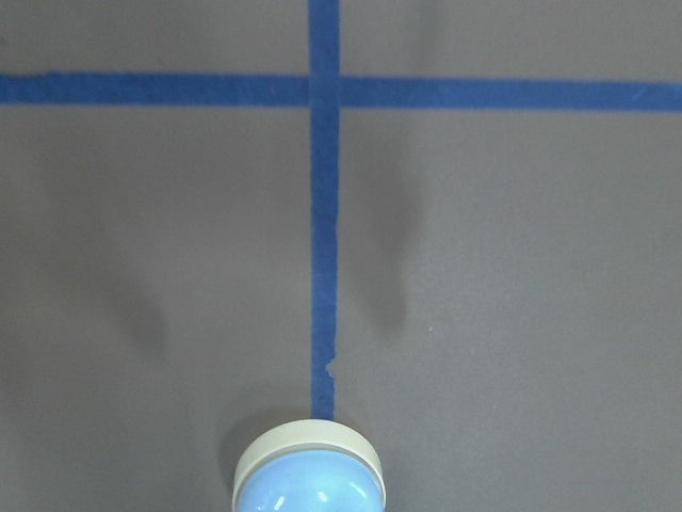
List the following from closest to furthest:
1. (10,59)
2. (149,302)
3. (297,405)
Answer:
(10,59)
(149,302)
(297,405)

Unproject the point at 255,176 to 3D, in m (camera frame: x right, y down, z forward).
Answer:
(-0.030, -0.028, 0.171)

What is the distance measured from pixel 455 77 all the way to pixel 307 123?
5.1 centimetres

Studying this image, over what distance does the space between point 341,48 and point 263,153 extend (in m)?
0.042

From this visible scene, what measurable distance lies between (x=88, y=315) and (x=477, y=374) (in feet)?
0.509

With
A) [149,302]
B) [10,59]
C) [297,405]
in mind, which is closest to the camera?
[10,59]

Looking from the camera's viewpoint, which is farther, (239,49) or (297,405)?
(297,405)

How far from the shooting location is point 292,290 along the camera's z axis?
0.613 feet

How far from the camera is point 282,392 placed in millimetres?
202

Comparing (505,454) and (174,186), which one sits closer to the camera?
(174,186)

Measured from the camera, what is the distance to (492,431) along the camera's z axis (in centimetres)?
21.7

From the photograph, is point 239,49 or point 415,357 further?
point 415,357

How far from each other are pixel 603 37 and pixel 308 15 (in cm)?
9.7

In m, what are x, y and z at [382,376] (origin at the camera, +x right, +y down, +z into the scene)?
(0.017, 0.048, 0.203)

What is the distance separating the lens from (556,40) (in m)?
0.162

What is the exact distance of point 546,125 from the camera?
17.2 cm

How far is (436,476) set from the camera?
22.3 centimetres

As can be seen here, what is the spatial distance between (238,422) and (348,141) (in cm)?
12.3

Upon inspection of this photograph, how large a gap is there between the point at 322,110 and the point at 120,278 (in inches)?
3.72

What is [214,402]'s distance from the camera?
0.660 ft

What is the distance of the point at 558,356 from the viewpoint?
206mm

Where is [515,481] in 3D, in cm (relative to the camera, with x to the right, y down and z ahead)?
(8.0, 10.3, 22.8)

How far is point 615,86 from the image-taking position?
169mm
